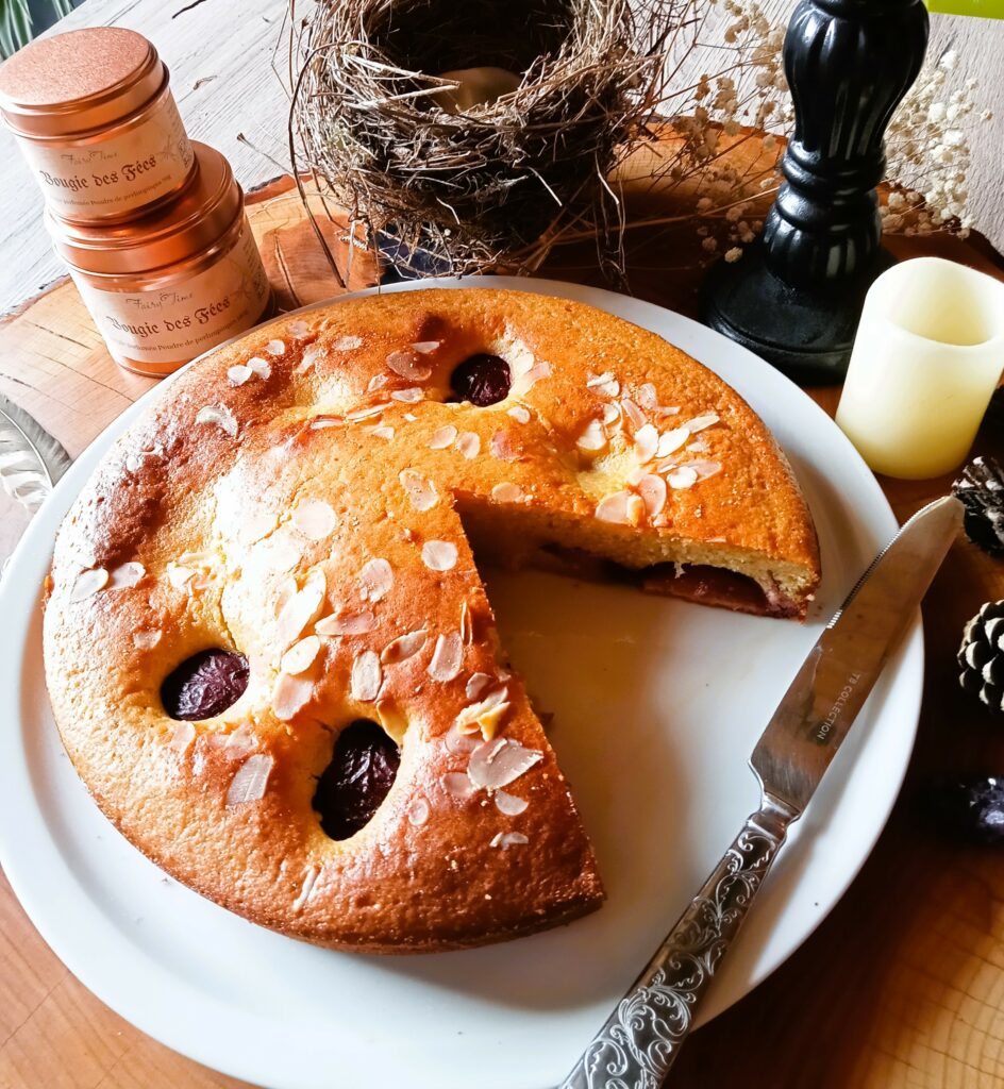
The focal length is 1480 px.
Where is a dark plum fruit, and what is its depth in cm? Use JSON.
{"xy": [356, 778], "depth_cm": 45.0}
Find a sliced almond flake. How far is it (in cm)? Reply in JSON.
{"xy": [302, 607], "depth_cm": 46.6}
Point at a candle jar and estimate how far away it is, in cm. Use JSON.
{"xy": [171, 272], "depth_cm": 54.9}
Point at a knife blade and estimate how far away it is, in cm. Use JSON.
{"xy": [851, 656], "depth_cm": 47.2}
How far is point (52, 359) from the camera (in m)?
0.605
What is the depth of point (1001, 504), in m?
0.511
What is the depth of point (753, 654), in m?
0.493
